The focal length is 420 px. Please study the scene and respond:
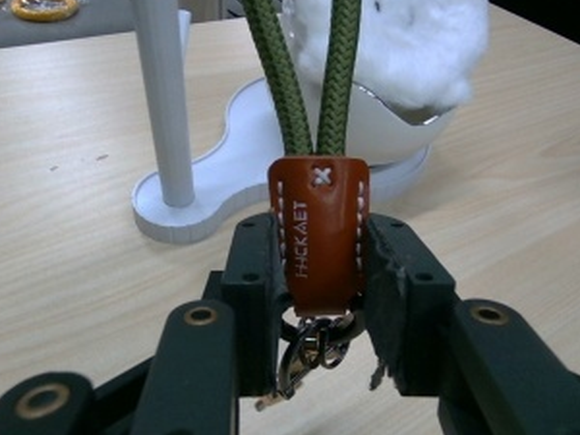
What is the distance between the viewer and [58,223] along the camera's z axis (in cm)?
26.0

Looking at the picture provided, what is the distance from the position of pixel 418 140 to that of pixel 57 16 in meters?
2.33

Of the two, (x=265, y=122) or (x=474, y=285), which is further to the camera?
(x=265, y=122)

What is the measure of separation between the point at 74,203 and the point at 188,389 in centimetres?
25.5

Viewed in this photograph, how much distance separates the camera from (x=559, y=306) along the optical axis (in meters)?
0.26

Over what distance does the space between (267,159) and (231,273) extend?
0.23 meters

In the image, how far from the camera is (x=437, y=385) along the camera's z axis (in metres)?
0.08

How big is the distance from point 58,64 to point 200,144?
0.18 meters

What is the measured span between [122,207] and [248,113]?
0.418 ft

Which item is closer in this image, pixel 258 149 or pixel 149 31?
pixel 149 31

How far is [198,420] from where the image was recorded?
0.05 m

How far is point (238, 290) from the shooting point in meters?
0.07

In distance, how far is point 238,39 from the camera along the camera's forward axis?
462 mm

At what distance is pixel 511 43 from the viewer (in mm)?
534

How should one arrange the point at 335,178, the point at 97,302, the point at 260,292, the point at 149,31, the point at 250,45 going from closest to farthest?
1. the point at 260,292
2. the point at 335,178
3. the point at 149,31
4. the point at 97,302
5. the point at 250,45

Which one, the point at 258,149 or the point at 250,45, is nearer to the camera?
the point at 258,149

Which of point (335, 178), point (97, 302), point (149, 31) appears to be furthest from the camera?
point (97, 302)

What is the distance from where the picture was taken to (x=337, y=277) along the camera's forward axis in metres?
0.10

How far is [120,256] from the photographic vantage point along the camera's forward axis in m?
0.25

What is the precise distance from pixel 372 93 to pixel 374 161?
5.5 cm

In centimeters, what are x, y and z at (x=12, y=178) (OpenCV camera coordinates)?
(-18.9, -2.6, 28.2)

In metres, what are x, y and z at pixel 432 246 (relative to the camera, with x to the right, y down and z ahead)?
(0.095, 0.019, 0.281)

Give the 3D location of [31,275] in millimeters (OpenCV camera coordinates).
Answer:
(-145, 33, 233)
